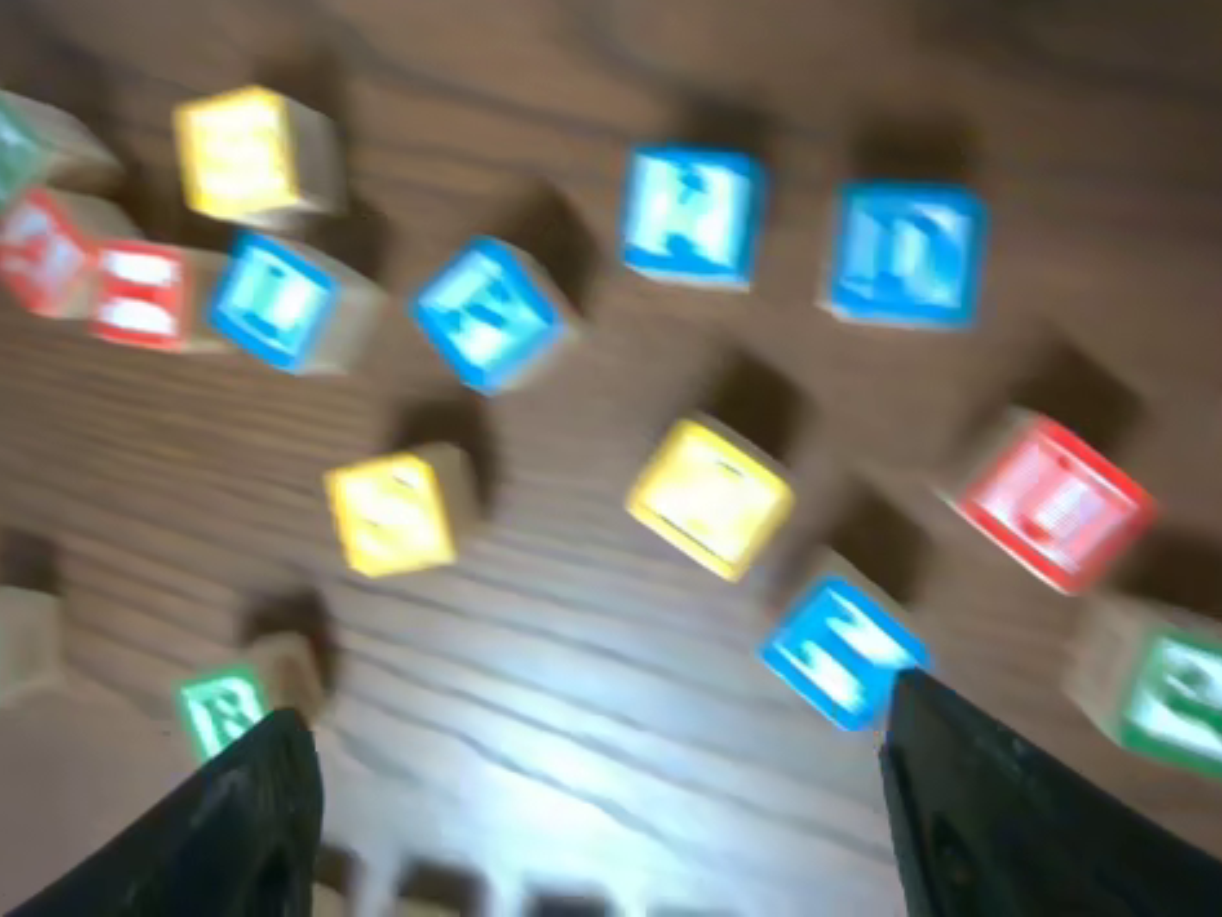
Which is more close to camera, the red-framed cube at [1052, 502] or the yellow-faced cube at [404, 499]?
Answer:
the red-framed cube
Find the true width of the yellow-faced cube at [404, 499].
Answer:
1.5 in
